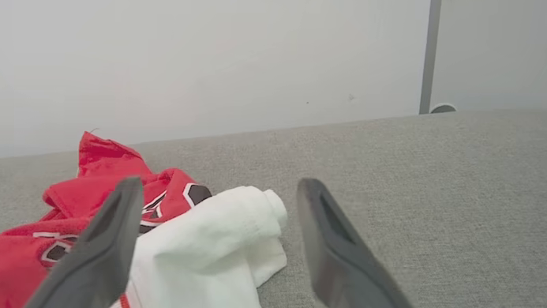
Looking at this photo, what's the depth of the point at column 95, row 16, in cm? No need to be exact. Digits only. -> 51
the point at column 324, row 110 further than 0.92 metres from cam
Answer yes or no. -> no
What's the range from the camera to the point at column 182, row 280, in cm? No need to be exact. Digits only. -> 18
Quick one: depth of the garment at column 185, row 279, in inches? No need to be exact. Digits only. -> 7
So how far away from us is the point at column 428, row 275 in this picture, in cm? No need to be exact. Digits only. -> 25
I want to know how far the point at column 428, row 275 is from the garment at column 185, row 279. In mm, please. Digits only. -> 145
